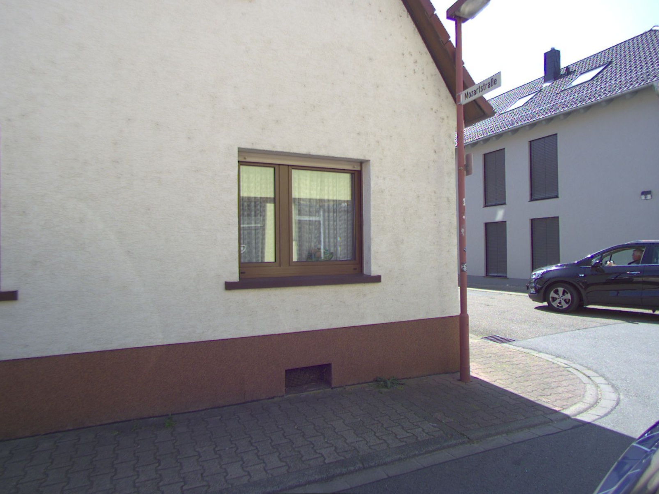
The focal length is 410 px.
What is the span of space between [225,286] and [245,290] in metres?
0.20

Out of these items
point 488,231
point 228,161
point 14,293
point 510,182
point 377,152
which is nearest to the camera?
point 14,293

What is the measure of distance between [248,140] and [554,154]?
14081mm

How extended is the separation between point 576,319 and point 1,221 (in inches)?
375

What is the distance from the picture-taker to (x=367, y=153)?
479cm

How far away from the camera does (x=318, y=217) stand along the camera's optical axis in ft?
16.5

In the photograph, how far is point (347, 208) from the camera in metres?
5.17

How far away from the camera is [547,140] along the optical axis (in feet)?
49.2

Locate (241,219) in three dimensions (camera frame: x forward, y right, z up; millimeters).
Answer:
(4495, -972, 292)

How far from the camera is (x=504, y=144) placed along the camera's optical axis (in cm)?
1661

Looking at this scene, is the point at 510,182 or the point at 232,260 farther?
the point at 510,182

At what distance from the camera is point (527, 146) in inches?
619

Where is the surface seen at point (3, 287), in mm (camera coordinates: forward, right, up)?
(3224, -2634, -318)

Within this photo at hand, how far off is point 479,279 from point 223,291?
1591 centimetres

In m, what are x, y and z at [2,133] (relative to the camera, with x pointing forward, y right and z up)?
(3.24, -2.66, 0.89)

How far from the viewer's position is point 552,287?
989cm

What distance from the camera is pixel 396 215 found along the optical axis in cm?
496

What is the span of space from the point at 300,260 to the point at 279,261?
16.4 inches

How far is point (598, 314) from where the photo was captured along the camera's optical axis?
9.06m

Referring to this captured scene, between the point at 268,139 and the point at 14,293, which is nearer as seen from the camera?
the point at 14,293

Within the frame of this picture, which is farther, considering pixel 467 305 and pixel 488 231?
pixel 488 231

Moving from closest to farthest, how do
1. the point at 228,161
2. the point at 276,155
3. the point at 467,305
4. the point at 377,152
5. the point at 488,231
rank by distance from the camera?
the point at 228,161, the point at 276,155, the point at 377,152, the point at 467,305, the point at 488,231

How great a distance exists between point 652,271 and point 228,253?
29.0 ft
